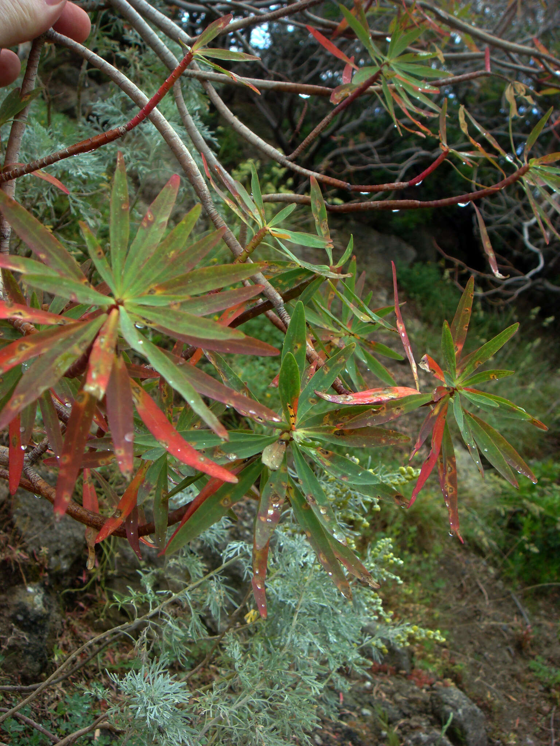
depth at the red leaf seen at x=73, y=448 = 26.1 centimeters
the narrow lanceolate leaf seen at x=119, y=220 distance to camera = 28.0 centimeters
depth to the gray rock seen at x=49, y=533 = 73.7 centimeters
